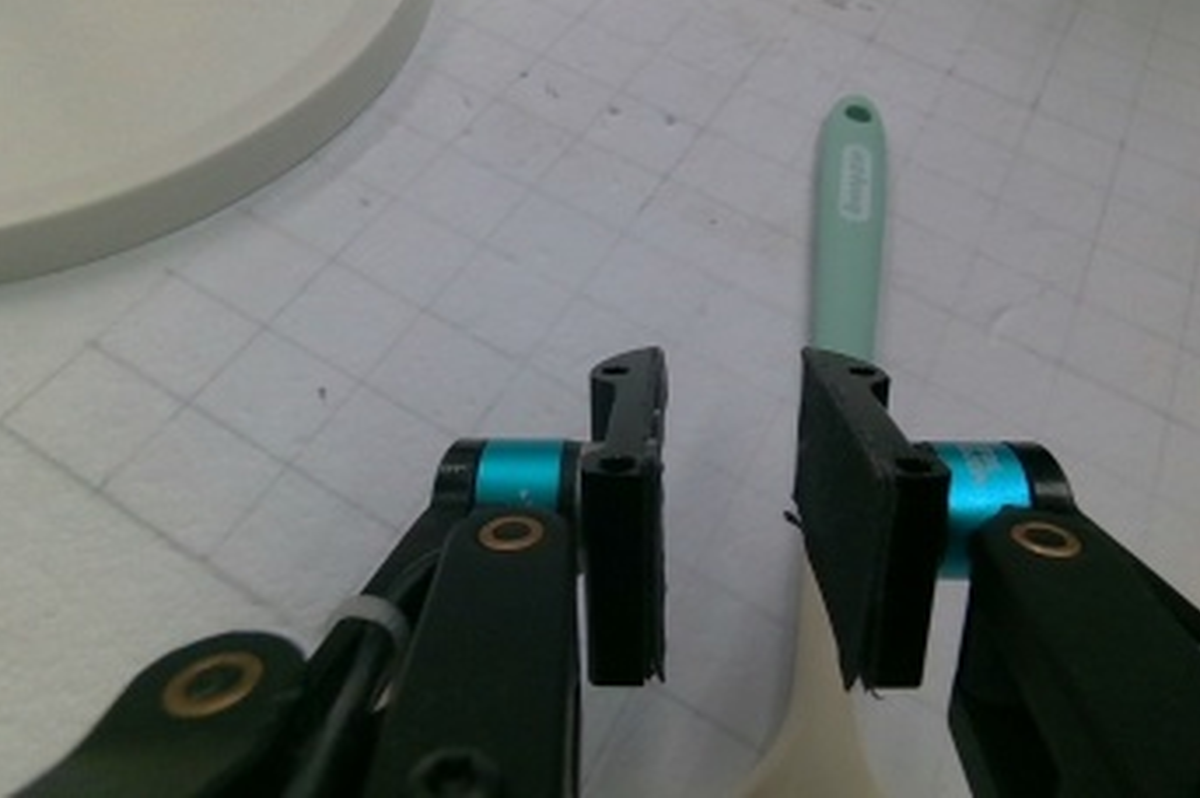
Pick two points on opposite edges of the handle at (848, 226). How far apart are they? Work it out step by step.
Actual size ~ 1.6 cm
Opposite edges: (811, 225), (885, 228)
Size in pixels = sqrt((885 - 811)**2 + (228 - 225)**2) = 74 px
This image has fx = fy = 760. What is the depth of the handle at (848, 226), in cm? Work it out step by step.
Distance = focal length * actual size / size in pixels = 760 * 1.6 / 74 = 16.4 cm
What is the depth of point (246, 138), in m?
0.157
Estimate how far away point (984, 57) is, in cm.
21.3
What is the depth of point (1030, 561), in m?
0.065
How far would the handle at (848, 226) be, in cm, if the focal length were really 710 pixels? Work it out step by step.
Distance = focal length * actual size / size in pixels = 710 * 1.6 / 74 = 15.4 cm
